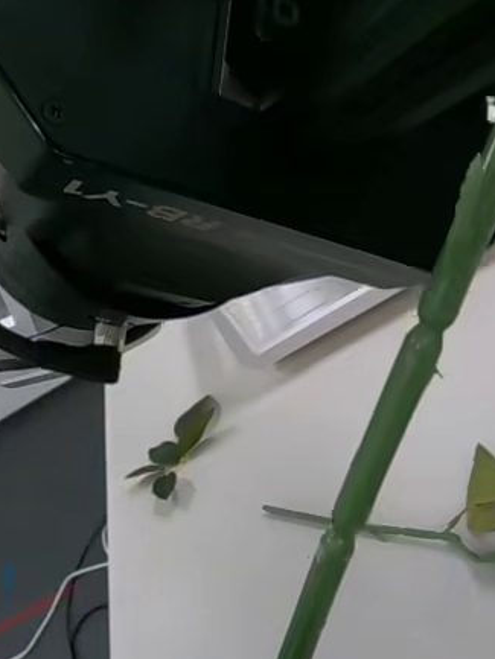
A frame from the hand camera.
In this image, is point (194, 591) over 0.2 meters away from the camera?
Yes
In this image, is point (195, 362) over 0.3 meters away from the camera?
Yes
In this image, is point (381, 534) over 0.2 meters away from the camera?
Yes
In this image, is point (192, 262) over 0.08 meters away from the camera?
Yes
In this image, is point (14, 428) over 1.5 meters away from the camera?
Yes
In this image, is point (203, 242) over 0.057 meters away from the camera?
Yes
